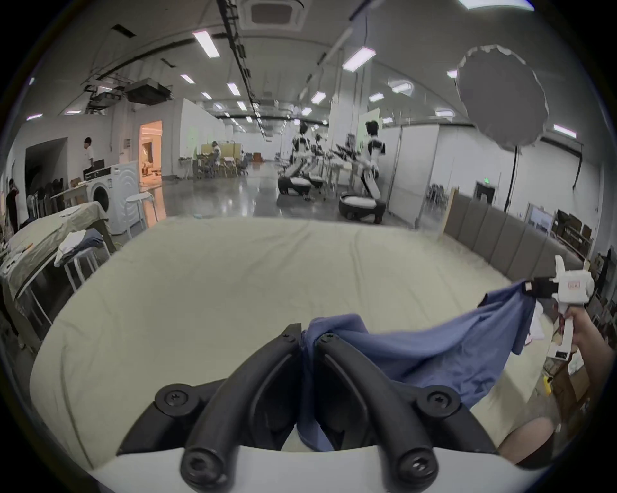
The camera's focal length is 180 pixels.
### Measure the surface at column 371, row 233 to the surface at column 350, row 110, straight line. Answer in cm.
616.2 centimetres

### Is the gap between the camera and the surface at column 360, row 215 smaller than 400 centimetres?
yes

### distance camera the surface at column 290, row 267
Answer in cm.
54.7 centimetres

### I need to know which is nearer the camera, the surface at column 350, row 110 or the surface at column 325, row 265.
the surface at column 325, row 265

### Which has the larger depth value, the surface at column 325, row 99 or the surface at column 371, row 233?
the surface at column 325, row 99

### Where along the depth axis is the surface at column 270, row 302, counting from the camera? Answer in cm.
40.5 centimetres

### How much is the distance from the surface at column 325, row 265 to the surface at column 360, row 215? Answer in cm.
225.9 centimetres

